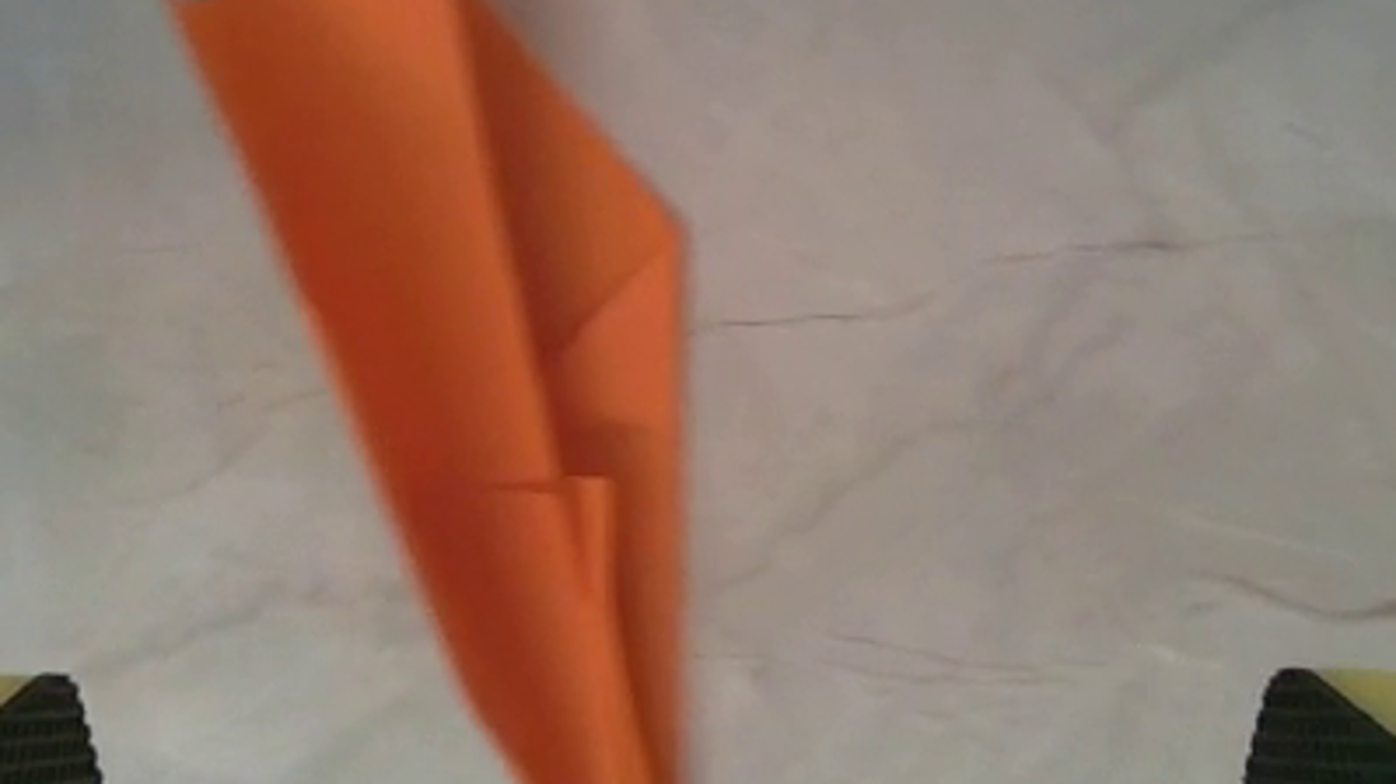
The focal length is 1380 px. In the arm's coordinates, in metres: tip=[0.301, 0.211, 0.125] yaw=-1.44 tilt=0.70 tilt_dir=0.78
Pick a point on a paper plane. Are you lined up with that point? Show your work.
Paper plane: at (474, 397)
Spot straight below the gripper: (1037, 527)
Gap right in the image ≈ -0.087 m
Gap up in the image ≈ 0.018 m
Image right, in the arm's axes = (cos(yaw), sin(yaw)) = (cos(-1.44), sin(-1.44)) = (0.130, -0.991)
Image up, in the arm's axes = (-sin(yaw), cos(yaw)) = (0.991, 0.130)
Move = gap right · image right + gap up · image up = -0.087 · (0.130, -0.991) + 0.018 · (0.991, 0.130) = (0.007, 0.089) m
Goal = tip + move = (0.301, 0.211) + (0.007, 0.089) = (0.308, 0.300) m
Distance to move = √(0.007² + 0.089²) = 0.089 m
Lined up (within 0.02 m)? 0.089 ≥ 0.02, so no
